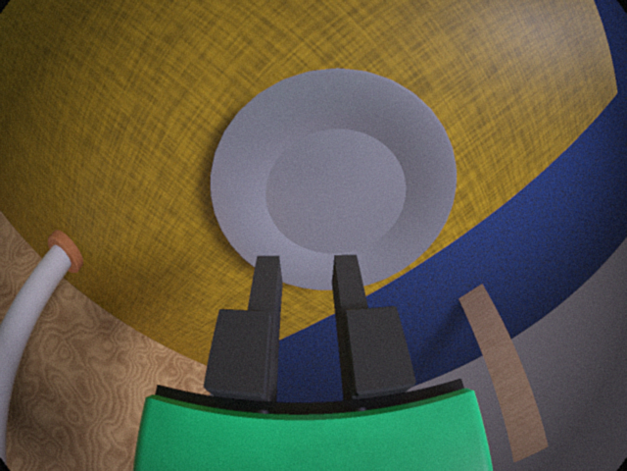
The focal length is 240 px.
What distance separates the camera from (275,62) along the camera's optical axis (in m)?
0.154

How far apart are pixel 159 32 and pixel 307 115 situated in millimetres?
161

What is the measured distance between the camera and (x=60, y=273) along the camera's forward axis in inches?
9.36

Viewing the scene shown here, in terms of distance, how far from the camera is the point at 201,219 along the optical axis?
245mm

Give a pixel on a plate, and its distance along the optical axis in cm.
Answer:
[333,176], 21.4 cm

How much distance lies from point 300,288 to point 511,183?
1.013 feet

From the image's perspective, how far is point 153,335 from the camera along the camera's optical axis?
0.435m

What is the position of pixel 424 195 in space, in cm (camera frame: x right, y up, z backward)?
(11.1, 4.0, -21.8)

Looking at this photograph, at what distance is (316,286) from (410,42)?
0.908 feet

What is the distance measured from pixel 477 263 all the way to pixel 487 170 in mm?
1806

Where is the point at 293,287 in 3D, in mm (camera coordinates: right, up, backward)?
(-27, -70, -315)

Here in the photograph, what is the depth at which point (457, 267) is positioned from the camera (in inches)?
63.23

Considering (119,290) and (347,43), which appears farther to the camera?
(119,290)

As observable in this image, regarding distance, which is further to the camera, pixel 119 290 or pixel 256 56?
pixel 119 290

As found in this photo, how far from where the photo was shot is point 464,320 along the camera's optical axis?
2.141 meters

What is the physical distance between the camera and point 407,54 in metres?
0.146

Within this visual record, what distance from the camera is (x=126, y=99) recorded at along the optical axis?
156 mm

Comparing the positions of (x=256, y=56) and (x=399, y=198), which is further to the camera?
(x=399, y=198)
